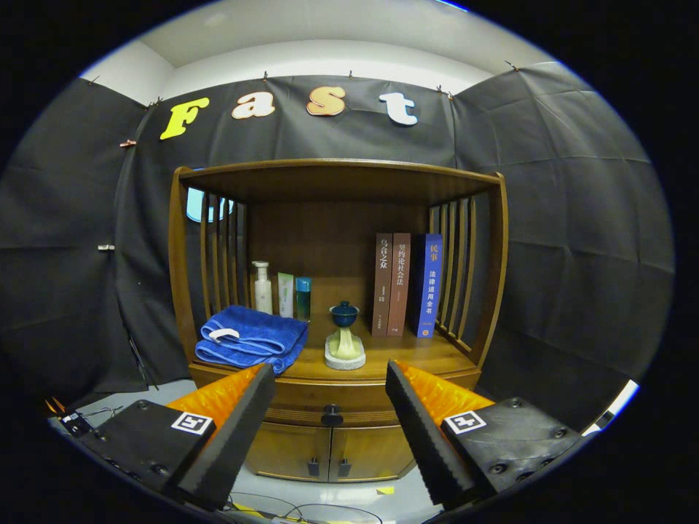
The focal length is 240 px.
Does the spot at (287, 108) or the spot at (522, 313) sit farther from the camera? the spot at (287, 108)
How distant is the spot at (387, 440) from the spot at (395, 444)? 3.4 cm
What depth does the camera see the spot at (232, 338) at? 35.8 cm
Next: the spot at (400, 118) or the spot at (395, 444), which is closer to the camera? the spot at (395, 444)
